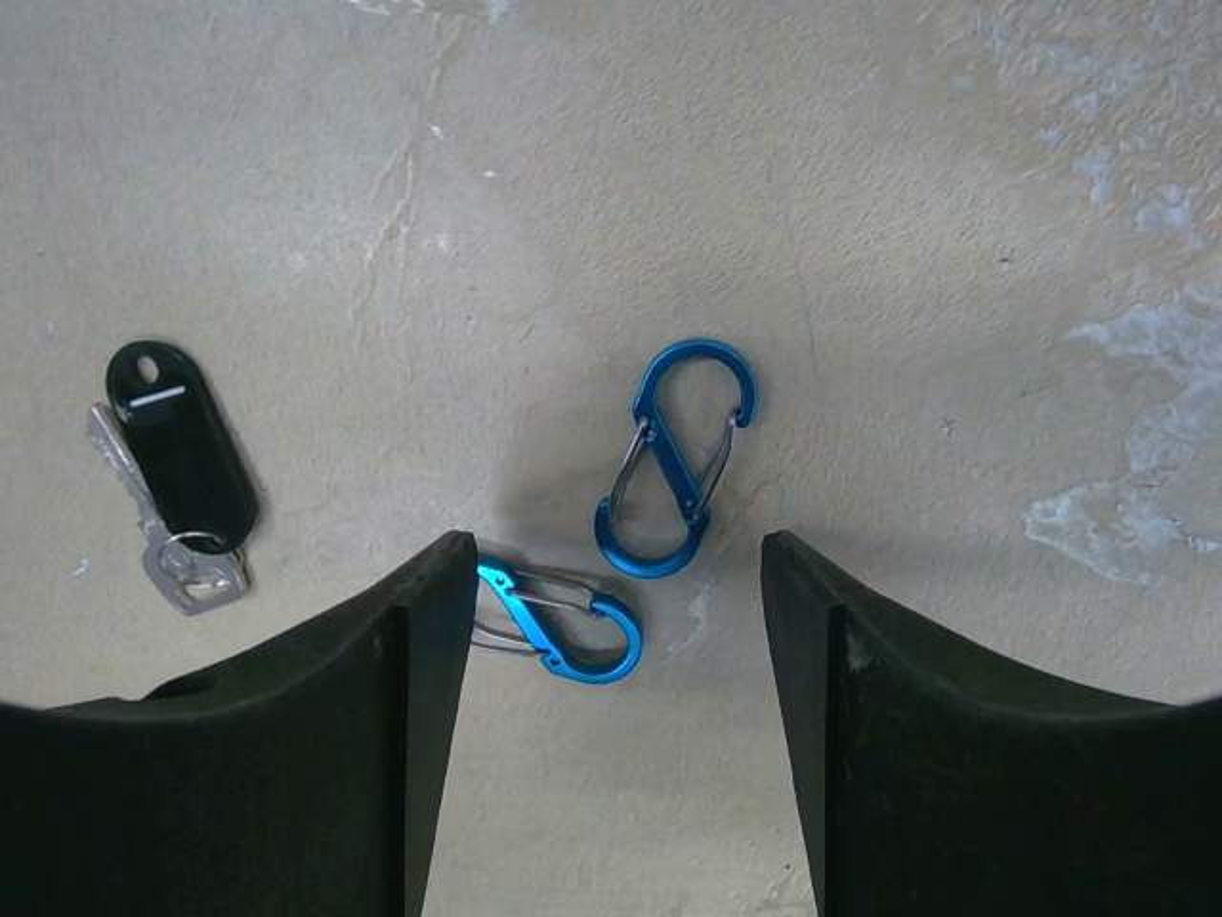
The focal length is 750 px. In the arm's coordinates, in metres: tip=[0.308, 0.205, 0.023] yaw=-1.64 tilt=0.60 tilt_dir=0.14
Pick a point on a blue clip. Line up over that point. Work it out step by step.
Blue clip: at (694, 488)
Where the gripper would land: (624, 531)
Offset right in the picture ≈ 0.014 m
Offset up in the picture ≈ 0.011 m
Picture right, in the arm's axes = (cos(yaw), sin(yaw)) = (cos(-1.64), sin(-1.64)) = (-0.069, -0.998)
Picture up, in the arm's axes = (-sin(yaw), cos(yaw)) = (0.998, -0.069)
Move = offset right × picture right + offset up × picture up = 0.014 × (-0.069, -0.998) + 0.011 × (0.998, -0.069) = (0.010, -0.015) m
New position = tip + move = (0.308, 0.205) + (0.010, -0.015) = (0.318, 0.190) m
Length of the move = √(0.010² + (-0.015)²) = 0.018 m
Lined up already (within 0.02 m)? 0.018 < 0.02, so yes
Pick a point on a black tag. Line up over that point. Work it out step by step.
Black tag: at (176, 434)
Where the gripper would land: (624, 531)
Offset right in the picture ≈ -0.098 m
Offset up in the picture ≈ 0.019 m
Picture right, in the arm's axes = (cos(yaw), sin(yaw)) = (cos(-1.64), sin(-1.64)) = (-0.069, -0.998)
Picture up, in the arm's axes = (-sin(yaw), cos(yaw)) = (0.998, -0.069)
Move = offset right × picture right + offset up × picture up = -0.098 × (-0.069, -0.998) + 0.019 × (0.998, -0.069) = (0.026, 0.096) m
New position = tip + move = (0.308, 0.205) + (0.026, 0.096) = (0.334, 0.301) m
Length of the move = √(0.026² + 0.096²) = 0.099 m
Lined up already (within 0.02 m)? 0.099 ≥ 0.02, so no
